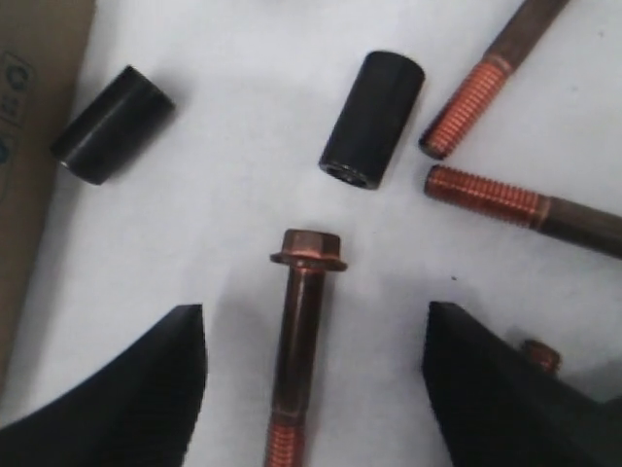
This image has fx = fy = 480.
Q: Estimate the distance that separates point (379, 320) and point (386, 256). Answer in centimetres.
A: 1.7 cm
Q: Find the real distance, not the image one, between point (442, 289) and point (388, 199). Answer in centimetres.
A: 2.7 cm
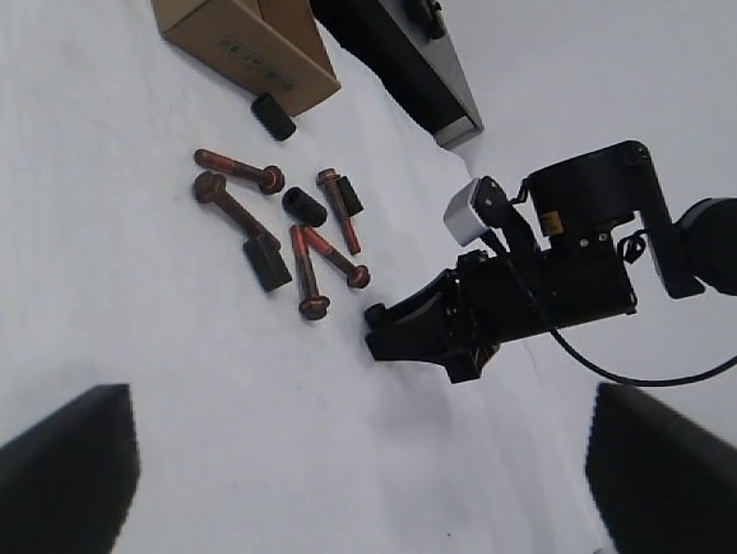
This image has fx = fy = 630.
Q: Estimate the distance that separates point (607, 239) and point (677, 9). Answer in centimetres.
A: 67.4 cm
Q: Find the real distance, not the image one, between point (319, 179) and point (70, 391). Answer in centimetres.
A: 30.2 cm
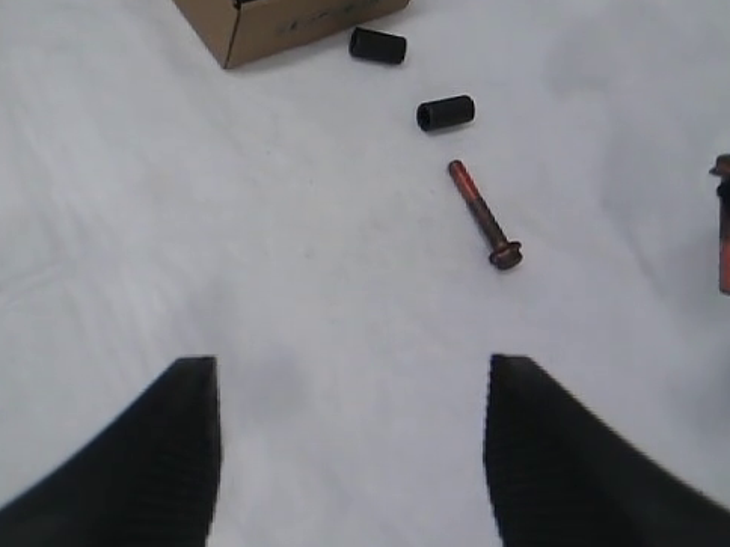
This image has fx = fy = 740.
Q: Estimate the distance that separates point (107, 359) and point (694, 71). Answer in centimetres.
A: 47.5 cm
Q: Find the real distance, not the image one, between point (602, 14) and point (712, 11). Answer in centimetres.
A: 11.7 cm
